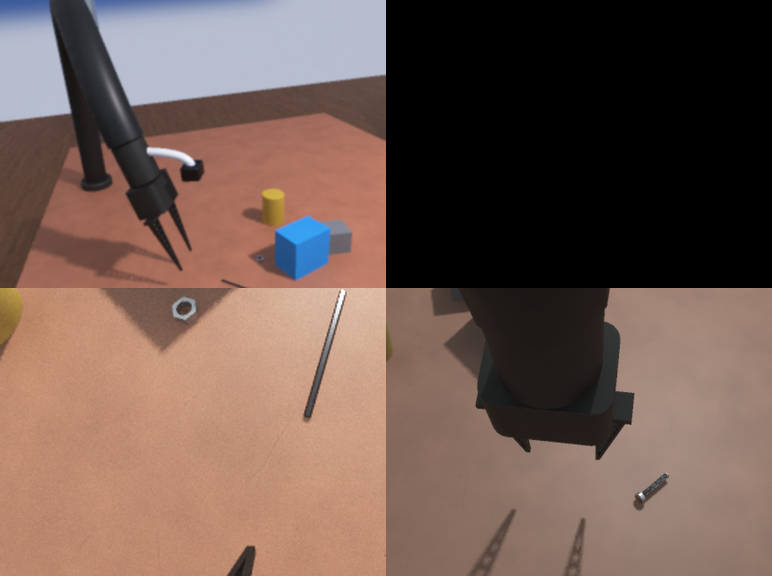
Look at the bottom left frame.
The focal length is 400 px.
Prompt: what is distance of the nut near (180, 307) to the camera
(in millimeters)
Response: 217 mm

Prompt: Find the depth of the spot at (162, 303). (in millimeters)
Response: 223 mm

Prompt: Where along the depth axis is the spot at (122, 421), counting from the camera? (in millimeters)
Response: 217 mm

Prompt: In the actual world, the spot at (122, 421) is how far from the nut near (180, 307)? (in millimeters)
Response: 72 mm

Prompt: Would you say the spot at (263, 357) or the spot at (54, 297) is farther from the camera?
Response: The spot at (54, 297)

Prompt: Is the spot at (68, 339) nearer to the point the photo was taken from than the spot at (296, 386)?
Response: Nope

